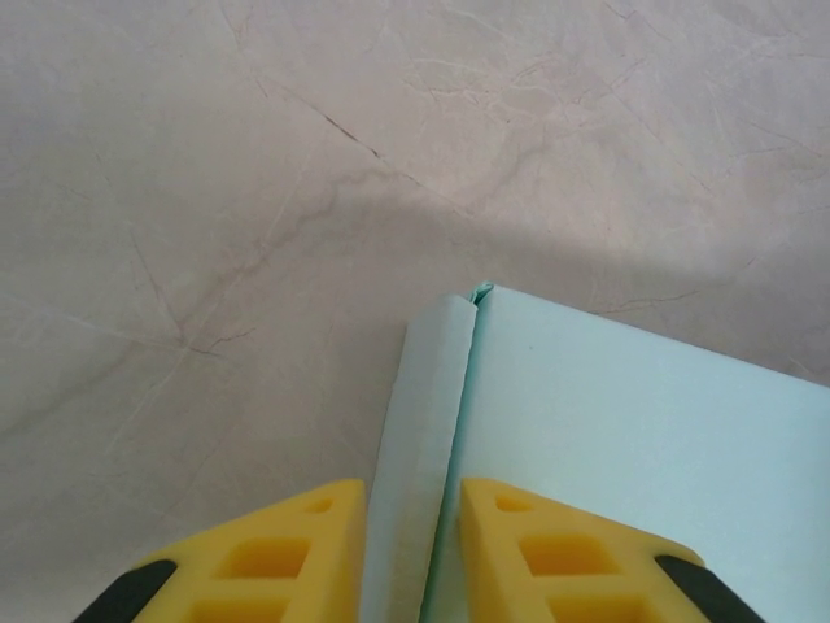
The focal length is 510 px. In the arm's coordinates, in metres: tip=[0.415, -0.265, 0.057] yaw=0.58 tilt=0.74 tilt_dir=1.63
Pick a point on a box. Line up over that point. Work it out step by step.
Box: at (624, 428)
Where the gripper would land: (412, 506)
Offset right in the picture ~ 0.045 m
Offset up in the picture ~ 0.012 m
Picture right, in the arm's axes = (cos(yaw), sin(yaw)) = (cos(0.58), sin(0.58)) = (0.836, 0.548)
Picture up, in the arm's axes = (-sin(yaw), cos(yaw)) = (-0.548, 0.836)
Move = offset right * picture right + offset up * picture up = 0.045 * (0.836, 0.548) + 0.012 * (-0.548, 0.836) = (0.031, 0.035) m
Goal = tip + move = (0.415, -0.265) + (0.031, 0.035) = (0.446, -0.230) m
Distance to move = sqrt(0.031**2 + 0.035**2) = 0.047 m
Lined up before moving (within 0.02 m)? 0.047 >= 0.02, so no
